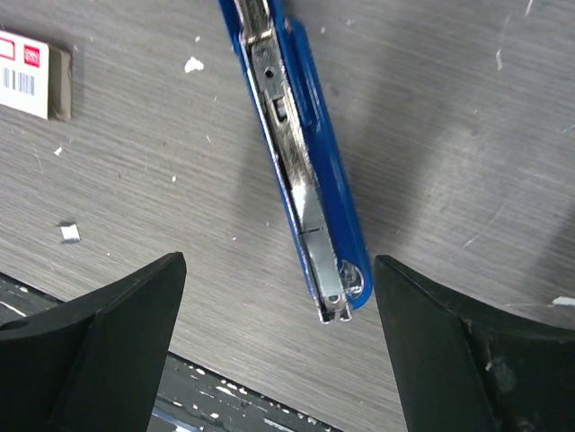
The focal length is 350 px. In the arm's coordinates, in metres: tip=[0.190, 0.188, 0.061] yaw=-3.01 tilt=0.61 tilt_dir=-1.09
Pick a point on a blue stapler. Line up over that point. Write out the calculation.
Blue stapler: pixel (270, 42)
Spot straight below the gripper: (290, 241)
Error right in the picture: about -0.007 m
Error up in the picture: about 0.089 m
Picture right, in the arm's axes = (cos(yaw), sin(yaw)) = (cos(-3.01), sin(-3.01)) = (-0.991, -0.131)
Picture up, in the arm's axes = (-sin(yaw), cos(yaw)) = (0.131, -0.991)
Move = error right * picture right + error up * picture up = -0.007 * (-0.991, -0.131) + 0.089 * (0.131, -0.991) = (0.019, -0.087) m
New position = tip + move = (0.190, 0.188) + (0.019, -0.087) = (0.209, 0.101) m
Distance to move = sqrt(0.019^2 + (-0.087)^2) = 0.089 m
Lined up already (within 0.02 m)? 0.089 >= 0.02, so no
